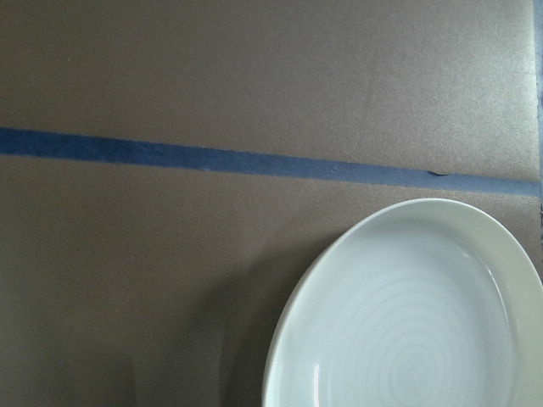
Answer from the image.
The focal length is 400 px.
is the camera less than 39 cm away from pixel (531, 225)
Yes.
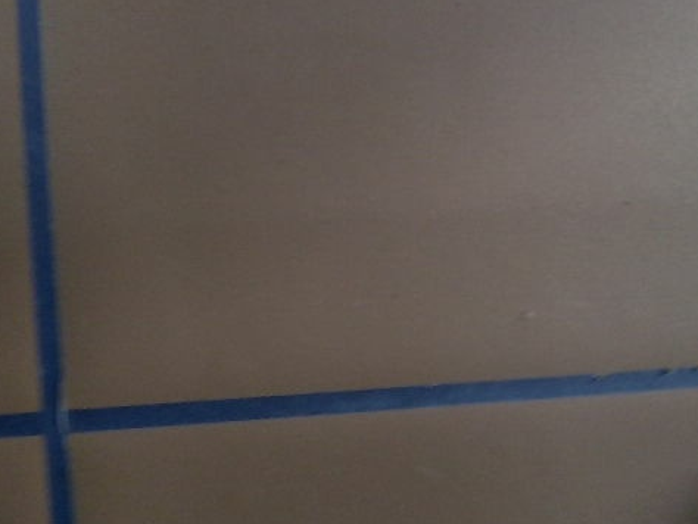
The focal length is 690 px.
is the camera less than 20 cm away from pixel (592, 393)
No.
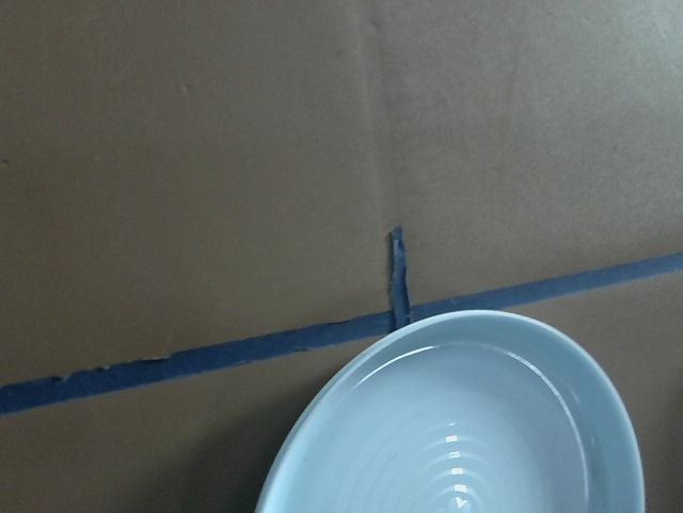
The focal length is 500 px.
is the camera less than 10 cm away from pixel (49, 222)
No.
